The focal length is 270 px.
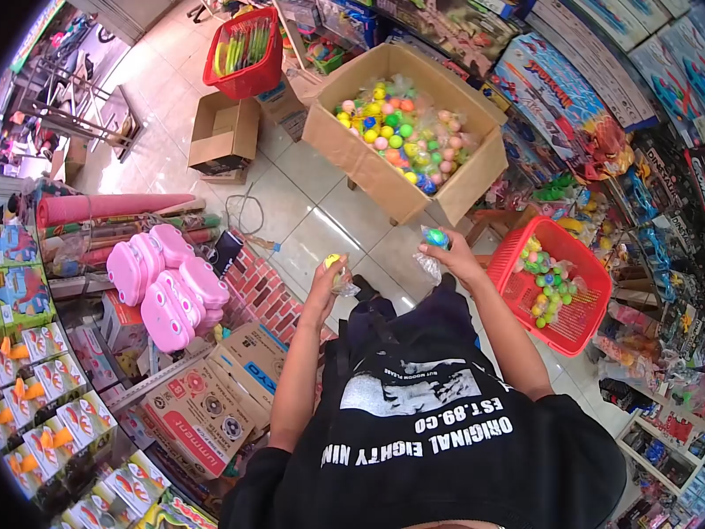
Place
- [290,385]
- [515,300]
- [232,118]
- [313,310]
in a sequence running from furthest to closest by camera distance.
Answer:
1. [232,118]
2. [515,300]
3. [313,310]
4. [290,385]

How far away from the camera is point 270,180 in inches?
60.22

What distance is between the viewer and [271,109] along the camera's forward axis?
1.037m

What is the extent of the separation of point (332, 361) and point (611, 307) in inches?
63.03

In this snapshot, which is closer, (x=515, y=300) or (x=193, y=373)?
(x=193, y=373)

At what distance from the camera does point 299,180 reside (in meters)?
1.518

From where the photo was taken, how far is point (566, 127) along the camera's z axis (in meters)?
0.455

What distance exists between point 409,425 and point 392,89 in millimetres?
859

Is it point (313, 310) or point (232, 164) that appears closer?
point (313, 310)

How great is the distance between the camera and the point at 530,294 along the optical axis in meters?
0.775

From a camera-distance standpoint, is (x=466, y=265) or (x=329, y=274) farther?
(x=329, y=274)

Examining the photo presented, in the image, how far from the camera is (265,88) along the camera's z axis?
888 millimetres

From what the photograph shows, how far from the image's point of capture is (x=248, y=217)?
60.24 inches

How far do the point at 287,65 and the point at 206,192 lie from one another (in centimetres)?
98.9

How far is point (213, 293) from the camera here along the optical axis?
932mm

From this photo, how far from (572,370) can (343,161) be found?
2047 millimetres

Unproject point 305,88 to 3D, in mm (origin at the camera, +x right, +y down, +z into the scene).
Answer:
(-340, -1169, 1526)

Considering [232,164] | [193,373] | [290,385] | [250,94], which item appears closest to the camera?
[290,385]

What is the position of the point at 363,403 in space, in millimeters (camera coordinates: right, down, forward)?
(11, 167, 296)

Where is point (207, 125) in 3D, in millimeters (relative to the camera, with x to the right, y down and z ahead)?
(-875, -811, 1282)

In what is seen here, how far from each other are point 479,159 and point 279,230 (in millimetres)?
1222

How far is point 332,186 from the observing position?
1.517 metres

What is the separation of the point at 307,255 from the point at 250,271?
35.0 cm
